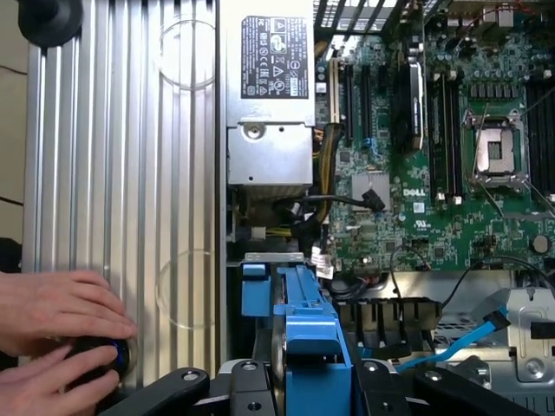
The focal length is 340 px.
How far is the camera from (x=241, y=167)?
251 millimetres

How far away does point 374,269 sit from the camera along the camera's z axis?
39.9 centimetres

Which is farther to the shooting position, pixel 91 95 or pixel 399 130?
pixel 91 95

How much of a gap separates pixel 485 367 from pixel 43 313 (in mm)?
396

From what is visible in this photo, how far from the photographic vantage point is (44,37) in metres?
0.416

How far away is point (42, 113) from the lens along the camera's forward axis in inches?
16.41

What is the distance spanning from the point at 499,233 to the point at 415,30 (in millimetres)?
254

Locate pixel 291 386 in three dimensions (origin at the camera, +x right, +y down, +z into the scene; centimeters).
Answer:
(0.4, 4.9, 9.5)

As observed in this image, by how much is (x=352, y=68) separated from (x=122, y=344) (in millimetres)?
419

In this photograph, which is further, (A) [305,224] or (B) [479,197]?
(B) [479,197]

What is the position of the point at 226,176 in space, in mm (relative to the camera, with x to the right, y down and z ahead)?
(-37, -26, 251)

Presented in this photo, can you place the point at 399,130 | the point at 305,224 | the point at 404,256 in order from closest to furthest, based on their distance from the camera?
the point at 305,224 → the point at 399,130 → the point at 404,256

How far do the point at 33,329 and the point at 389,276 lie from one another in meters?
0.385

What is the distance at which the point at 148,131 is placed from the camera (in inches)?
16.61

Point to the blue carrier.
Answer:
[303,334]

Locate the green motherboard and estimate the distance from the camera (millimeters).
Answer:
(433,208), 406 millimeters

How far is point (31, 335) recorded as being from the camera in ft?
1.073

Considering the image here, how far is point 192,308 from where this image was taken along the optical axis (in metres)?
0.414

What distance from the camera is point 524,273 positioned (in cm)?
41.8
